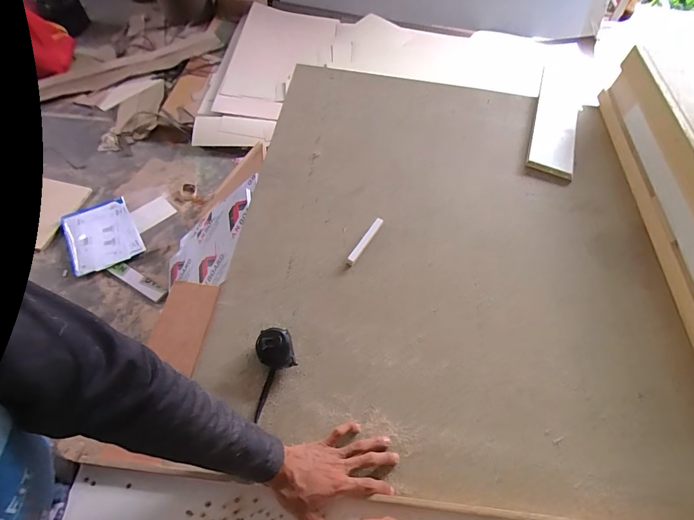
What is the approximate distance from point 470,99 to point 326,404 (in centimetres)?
89.3

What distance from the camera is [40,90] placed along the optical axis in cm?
198.8

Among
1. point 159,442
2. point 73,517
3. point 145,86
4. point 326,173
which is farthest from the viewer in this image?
point 145,86

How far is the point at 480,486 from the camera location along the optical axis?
536mm

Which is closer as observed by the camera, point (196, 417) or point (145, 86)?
point (196, 417)

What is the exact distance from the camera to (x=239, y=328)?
2.055 feet

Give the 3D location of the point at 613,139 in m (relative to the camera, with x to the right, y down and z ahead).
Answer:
(0.692, -0.312, 0.931)

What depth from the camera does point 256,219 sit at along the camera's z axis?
2.475ft

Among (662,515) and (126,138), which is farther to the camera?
(126,138)

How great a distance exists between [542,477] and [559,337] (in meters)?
0.238

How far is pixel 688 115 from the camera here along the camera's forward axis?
0.767 metres

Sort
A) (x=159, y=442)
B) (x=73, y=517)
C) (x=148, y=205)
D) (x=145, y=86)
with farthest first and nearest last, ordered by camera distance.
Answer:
1. (x=145, y=86)
2. (x=148, y=205)
3. (x=73, y=517)
4. (x=159, y=442)

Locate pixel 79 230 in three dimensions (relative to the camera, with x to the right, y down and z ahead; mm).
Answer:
(-1156, -129, 1553)

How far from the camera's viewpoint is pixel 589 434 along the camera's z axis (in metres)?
0.578

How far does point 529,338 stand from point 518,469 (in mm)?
218

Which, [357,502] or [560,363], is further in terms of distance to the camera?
[560,363]

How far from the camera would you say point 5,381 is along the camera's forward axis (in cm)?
27.7

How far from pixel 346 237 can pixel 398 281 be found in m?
0.142

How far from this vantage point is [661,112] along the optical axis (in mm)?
811

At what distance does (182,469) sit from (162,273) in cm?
117.4

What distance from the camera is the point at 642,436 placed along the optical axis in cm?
58.6

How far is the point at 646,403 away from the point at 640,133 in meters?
0.620

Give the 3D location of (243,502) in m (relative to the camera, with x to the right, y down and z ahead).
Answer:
(-0.141, 0.330, 0.489)
